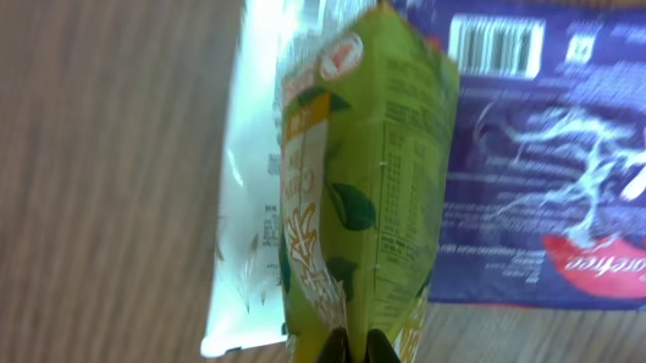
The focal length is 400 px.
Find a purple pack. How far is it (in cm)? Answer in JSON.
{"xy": [592, 81], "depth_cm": 18.9}
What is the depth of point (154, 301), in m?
0.21
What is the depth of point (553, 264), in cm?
20.8
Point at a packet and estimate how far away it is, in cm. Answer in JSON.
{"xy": [373, 95], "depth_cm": 8.9}
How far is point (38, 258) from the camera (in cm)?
20.6
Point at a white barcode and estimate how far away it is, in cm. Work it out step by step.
Position in the image: (495, 42)
Edge pixels: (448, 43), (541, 49)
Size in pixels = √((541 − 448)² + (49 − 43)²) = 93 px
True size ≈ 4.4 cm
Depth = focal length × true size / size in pixels = 400 × 4.4 / 93 = 18.9 cm
